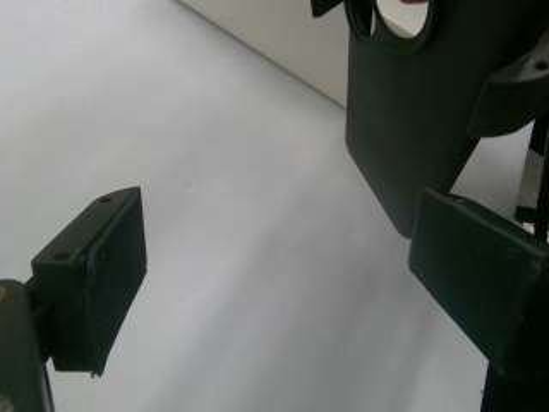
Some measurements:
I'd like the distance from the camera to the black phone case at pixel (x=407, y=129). 166mm
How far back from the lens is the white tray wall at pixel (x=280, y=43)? 340mm
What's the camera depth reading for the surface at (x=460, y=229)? 89mm
